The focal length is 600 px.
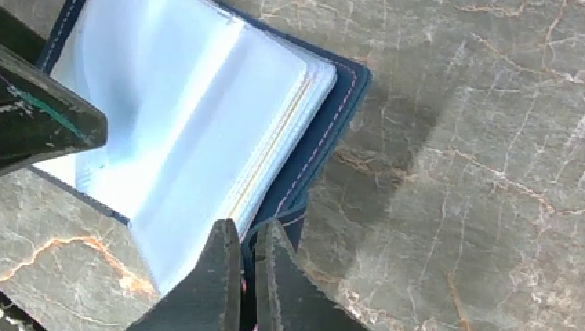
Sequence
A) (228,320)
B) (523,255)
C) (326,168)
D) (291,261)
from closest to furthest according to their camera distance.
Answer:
(228,320) → (291,261) → (523,255) → (326,168)

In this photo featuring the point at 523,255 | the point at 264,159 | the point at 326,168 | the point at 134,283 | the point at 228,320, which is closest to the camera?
the point at 228,320

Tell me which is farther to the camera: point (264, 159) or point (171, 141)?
point (171, 141)

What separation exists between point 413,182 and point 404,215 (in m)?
0.013

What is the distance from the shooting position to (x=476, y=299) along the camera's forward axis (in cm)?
21.4

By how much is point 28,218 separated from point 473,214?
0.198 m

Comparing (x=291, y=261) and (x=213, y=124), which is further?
(x=213, y=124)

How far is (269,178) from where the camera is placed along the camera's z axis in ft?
0.614

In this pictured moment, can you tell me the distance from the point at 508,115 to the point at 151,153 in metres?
0.134

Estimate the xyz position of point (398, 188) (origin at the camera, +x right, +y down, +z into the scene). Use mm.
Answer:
(39, 8, 224)

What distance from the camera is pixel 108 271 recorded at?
0.260 meters

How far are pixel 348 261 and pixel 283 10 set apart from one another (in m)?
0.102

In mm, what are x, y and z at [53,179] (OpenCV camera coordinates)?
(-109, 7, 265)

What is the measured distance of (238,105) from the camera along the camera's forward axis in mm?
206

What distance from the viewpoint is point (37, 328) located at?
27.2 centimetres

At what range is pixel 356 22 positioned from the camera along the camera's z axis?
0.231m

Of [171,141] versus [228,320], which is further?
[171,141]

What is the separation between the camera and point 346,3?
23.2cm

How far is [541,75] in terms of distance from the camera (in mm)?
210

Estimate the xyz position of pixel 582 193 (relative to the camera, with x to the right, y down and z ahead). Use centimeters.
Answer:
(9.7, 1.0, 20.5)

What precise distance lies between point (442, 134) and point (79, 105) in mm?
130

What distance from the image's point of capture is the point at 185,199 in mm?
211

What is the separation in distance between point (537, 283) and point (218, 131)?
0.398 feet
